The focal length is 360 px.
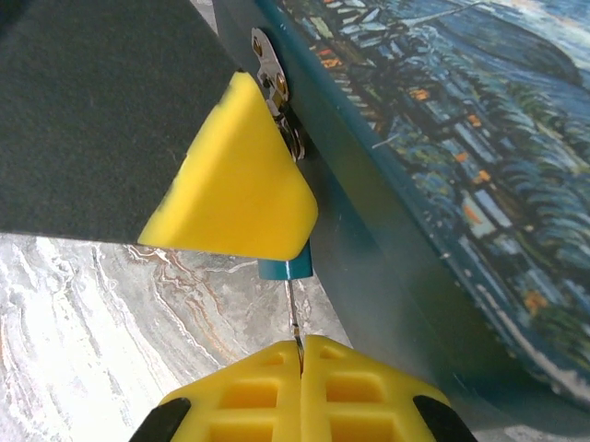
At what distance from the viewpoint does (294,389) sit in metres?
0.067

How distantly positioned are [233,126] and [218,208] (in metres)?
0.015

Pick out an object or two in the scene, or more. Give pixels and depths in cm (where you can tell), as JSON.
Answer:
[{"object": "key", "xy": [292, 318]}, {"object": "padlock", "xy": [286, 267], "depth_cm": 9.3}, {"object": "box", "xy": [479, 184], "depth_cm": 5.7}]

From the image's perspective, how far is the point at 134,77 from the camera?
0.055m

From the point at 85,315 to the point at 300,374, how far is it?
5.57 inches

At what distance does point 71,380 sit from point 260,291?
9.2cm

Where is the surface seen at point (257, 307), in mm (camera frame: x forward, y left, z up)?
(158, 17, -38)

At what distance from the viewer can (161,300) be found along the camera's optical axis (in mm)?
167

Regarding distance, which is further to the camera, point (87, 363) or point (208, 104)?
point (87, 363)

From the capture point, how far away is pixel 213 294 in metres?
0.164

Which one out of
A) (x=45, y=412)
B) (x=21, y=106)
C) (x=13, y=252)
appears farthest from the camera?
(x=13, y=252)

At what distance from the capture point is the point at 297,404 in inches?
2.44

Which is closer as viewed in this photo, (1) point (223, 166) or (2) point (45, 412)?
(1) point (223, 166)

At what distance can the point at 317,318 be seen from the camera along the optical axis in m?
0.152

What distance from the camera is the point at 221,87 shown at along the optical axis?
63 mm

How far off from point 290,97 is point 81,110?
5.1 cm

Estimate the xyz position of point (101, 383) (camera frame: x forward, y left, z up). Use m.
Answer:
(0.155, 0.085, -0.071)

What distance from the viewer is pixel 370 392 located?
71 mm
